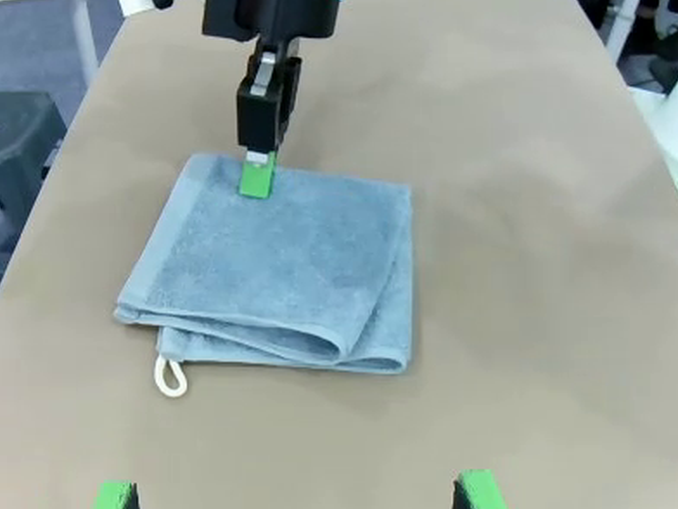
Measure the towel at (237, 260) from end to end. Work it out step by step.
Actual size ≈ 19.5 cm
Opposite edges: (142, 255), (411, 271)
Size in the image = √((411 - 142)² + (271 - 255)²) = 269 px
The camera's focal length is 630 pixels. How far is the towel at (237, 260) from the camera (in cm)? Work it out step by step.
Depth = focal length · actual size / size in the image = 630 · 19.5 / 269 = 45.7 cm
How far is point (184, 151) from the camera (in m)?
0.535
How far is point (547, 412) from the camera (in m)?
0.401
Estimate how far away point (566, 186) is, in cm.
52.8
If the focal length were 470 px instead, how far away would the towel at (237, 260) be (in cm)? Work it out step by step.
Depth = focal length · actual size / size in the image = 470 · 19.5 / 269 = 34.1 cm
